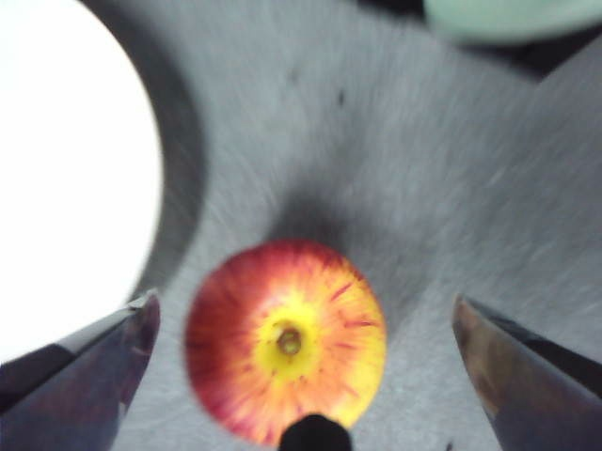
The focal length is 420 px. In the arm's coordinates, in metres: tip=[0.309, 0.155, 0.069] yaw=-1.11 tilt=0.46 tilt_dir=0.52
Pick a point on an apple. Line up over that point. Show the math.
Apple: pixel (285, 342)
Going straight down, the gripper lands at: (308, 306)
Gap right in the image ≈ -0.007 m
Gap up in the image ≈ -0.012 m
Image right, in the arm's axes = (cos(yaw), sin(yaw)) = (cos(-1.11), sin(-1.11)) = (0.445, -0.896)
Image up, in the arm's axes = (-sin(yaw), cos(yaw)) = (0.896, 0.445)
Move = gap right × image right + gap up × image up = -0.007 × (0.445, -0.896) + (-0.012) × (0.896, 0.445) = (-0.014, 0.001) m
New position = tip + move = (0.309, 0.155) + (-0.014, 0.001) = (0.295, 0.156) m
Length of the move = √((-0.014)² + 0.001²) = 0.014 m
Already lined up (within 0.02 m)? 0.014 < 0.02, so yes
